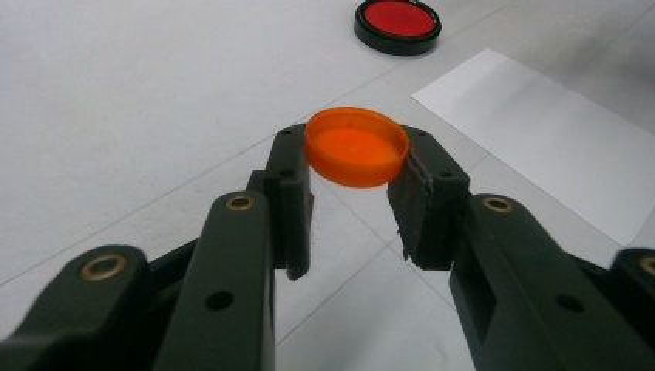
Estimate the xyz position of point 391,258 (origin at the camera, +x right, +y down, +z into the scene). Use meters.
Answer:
(0.030, 0.035, 0.160)

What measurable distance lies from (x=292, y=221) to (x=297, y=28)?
230 mm

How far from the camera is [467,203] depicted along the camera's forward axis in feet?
0.257

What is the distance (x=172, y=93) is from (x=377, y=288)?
0.562ft

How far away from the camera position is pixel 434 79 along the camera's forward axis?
244 millimetres

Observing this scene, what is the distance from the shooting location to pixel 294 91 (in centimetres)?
22.3

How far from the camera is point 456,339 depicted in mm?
140

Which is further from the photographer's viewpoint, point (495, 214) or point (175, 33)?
point (175, 33)

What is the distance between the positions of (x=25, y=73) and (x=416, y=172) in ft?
0.838

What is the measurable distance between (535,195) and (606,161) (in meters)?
0.064

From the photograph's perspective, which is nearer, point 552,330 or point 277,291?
point 552,330

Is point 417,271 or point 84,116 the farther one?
point 84,116

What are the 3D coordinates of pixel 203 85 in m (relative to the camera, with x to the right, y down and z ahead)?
(-0.081, -0.065, 0.219)

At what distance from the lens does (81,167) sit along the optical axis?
17.4 cm

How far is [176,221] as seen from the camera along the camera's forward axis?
16.1 centimetres

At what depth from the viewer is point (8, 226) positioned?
0.152 metres

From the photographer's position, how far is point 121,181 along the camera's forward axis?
17.1cm

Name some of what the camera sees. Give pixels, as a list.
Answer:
- cap [356,146]
